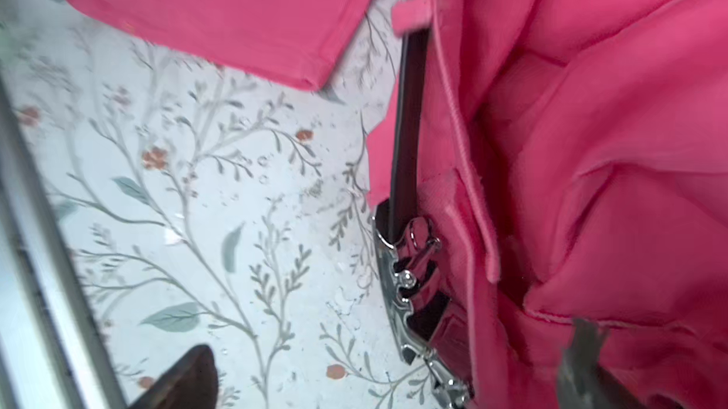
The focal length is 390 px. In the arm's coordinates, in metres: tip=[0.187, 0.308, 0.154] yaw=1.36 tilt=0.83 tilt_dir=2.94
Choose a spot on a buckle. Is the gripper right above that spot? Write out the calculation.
Buckle: pixel (403, 273)
Going straight down, the gripper lands at: (393, 336)
Gap right in the image: about 0.005 m
Gap up in the image: about 0.027 m
Image right, in the arm's axes = (cos(yaw), sin(yaw)) = (cos(1.36), sin(1.36)) = (0.209, 0.978)
Image up, in the arm's axes = (-sin(yaw), cos(yaw)) = (-0.978, 0.209)
Move = gap right * image right + gap up * image up = 0.005 * (0.209, 0.978) + 0.027 * (-0.978, 0.209) = (-0.025, 0.011) m
New position = tip + move = (0.187, 0.308) + (-0.025, 0.011) = (0.162, 0.319) m
Distance to move = sqrt((-0.025)^2 + 0.011^2) = 0.027 m
Lined up (within 0.02 m)? 0.027 >= 0.02, so no
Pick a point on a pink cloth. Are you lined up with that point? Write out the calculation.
Pink cloth: pixel (688, 170)
Going straight down, the gripper lands at: (393, 336)
Gap right in the image: about 0.107 m
Gap up in the image: about 0.058 m
Image right, in the arm's axes = (cos(yaw), sin(yaw)) = (cos(1.36), sin(1.36)) = (0.209, 0.978)
Image up, in the arm's axes = (-sin(yaw), cos(yaw)) = (-0.978, 0.209)
Move = gap right * image right + gap up * image up = 0.107 * (0.209, 0.978) + 0.058 * (-0.978, 0.209) = (-0.034, 0.117) m
New position = tip + move = (0.187, 0.308) + (-0.034, 0.117) = (0.153, 0.425) m
Distance to move = sqrt((-0.034)^2 + 0.117^2) = 0.122 m
Lined up (within 0.02 m)? 0.122 >= 0.02, so no
